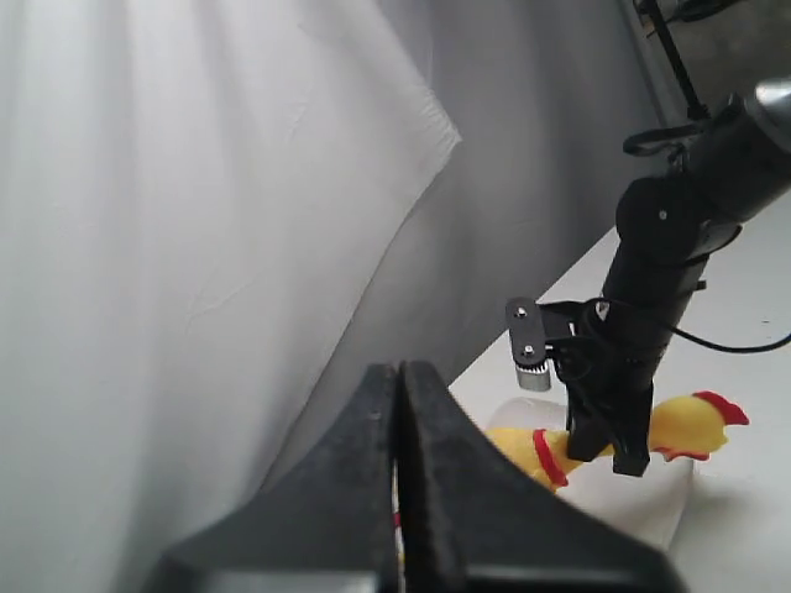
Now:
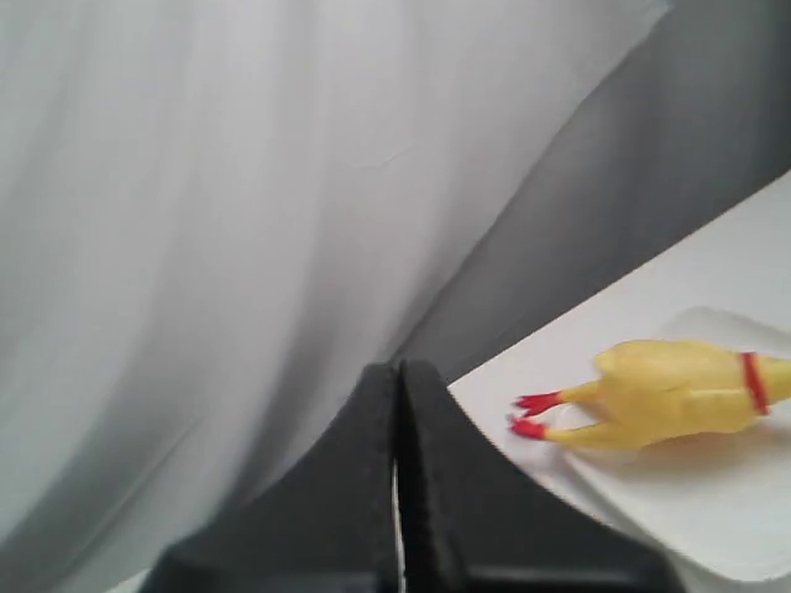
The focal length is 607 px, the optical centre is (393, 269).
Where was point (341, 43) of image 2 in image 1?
[157, 206]
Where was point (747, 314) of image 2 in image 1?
[554, 398]
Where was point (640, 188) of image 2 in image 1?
[462, 296]
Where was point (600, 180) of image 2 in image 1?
[425, 295]
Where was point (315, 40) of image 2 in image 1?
[130, 206]
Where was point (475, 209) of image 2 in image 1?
[315, 339]
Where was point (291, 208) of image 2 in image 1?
[122, 370]
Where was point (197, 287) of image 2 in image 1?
[21, 475]
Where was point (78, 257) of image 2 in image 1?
out of view
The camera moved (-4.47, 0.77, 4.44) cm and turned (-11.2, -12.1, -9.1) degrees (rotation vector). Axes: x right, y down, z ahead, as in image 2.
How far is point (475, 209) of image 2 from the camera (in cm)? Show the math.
In image 1: (315, 339)
Lens distortion: small
Corrected for the turn = (315, 339) rotated by (11.2, 12.1, 9.1) degrees = (443, 217)
Shift in x = 443 − 475 = -32 px
Pixels from centre = 443 − 393 = 50 px
Depth = (focal length × move right − pixels from centre × move ahead) ÷ shift = (607 × (-4.47) − 50 × 4.44) ÷ (-32) = (-2713.29 − 222) ÷ (-32) = -2935.29 ÷ (-32) = 91.7 cm
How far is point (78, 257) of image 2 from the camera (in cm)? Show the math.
In image 1: out of view, so can't triangulate
Estimated depth ≈ 77.8 cm
